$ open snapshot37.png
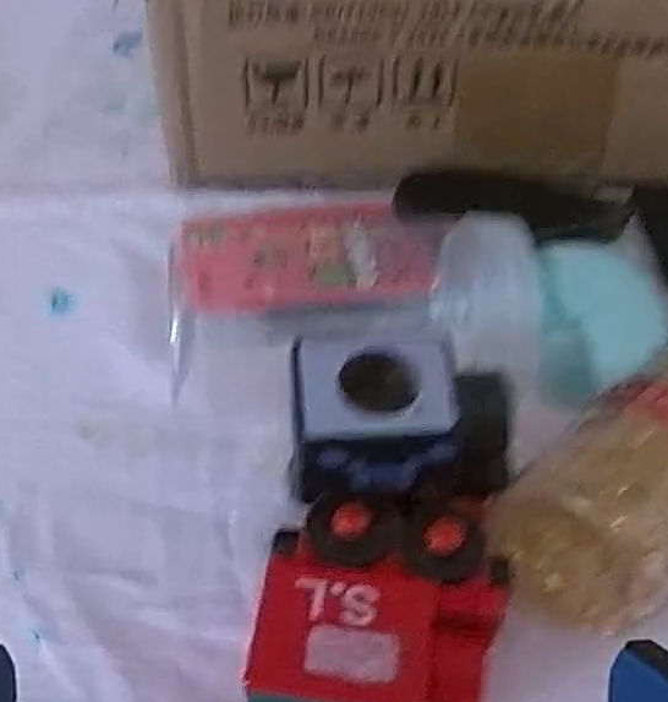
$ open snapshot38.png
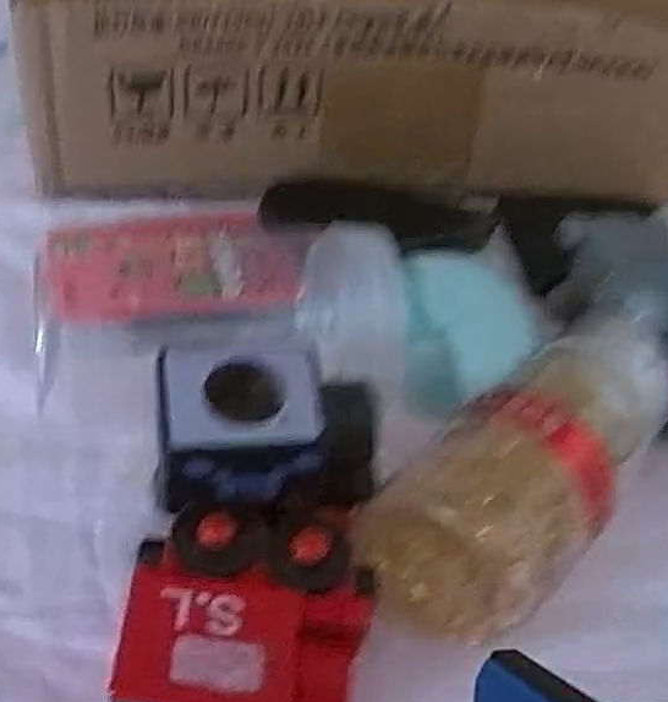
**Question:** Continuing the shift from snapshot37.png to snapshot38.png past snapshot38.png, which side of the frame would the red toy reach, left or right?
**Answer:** Left.

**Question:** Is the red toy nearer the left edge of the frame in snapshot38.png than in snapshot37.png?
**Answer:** Yes.

